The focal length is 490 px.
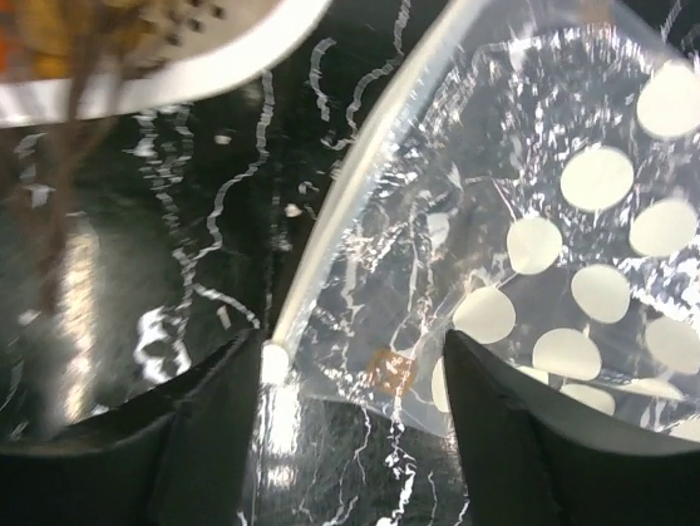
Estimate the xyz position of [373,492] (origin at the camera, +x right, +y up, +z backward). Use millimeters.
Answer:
(13, -133, -278)

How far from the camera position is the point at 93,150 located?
235 millimetres

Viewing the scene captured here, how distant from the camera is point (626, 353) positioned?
0.745 ft

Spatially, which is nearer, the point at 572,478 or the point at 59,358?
the point at 572,478

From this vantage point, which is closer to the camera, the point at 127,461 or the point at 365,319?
the point at 127,461

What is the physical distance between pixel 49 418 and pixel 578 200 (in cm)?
27.6

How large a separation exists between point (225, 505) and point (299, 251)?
16.0 centimetres

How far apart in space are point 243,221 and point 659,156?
19.3 centimetres

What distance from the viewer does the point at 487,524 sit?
104 millimetres

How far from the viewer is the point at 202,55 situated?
160mm

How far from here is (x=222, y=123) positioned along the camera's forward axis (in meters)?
0.245

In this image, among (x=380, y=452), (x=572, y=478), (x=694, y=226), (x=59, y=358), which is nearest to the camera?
(x=572, y=478)

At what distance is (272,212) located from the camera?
0.254 m

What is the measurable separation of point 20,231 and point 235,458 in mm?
181

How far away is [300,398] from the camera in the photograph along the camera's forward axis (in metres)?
0.265

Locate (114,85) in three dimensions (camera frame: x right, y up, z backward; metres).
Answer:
(-0.071, 0.053, -0.150)

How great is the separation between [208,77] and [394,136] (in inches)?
3.02

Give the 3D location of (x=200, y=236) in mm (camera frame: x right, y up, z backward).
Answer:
(-75, 13, -248)

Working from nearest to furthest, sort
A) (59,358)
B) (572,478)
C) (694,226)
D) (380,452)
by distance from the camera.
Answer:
1. (572,478)
2. (694,226)
3. (59,358)
4. (380,452)

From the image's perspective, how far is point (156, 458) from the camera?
0.073m

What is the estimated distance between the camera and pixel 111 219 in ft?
0.783

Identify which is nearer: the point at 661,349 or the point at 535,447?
the point at 535,447

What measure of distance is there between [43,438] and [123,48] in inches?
7.73
